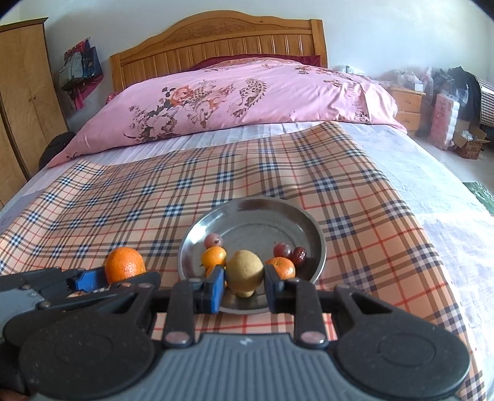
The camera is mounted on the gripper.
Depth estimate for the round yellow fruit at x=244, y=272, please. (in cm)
13.2 centimetres.
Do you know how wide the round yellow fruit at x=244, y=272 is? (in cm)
2.4 centimetres.
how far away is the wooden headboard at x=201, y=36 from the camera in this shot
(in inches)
58.8 inches.
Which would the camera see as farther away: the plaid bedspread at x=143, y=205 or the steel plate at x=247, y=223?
The plaid bedspread.
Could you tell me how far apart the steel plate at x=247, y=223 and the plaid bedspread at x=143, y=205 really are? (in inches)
10.0 inches.
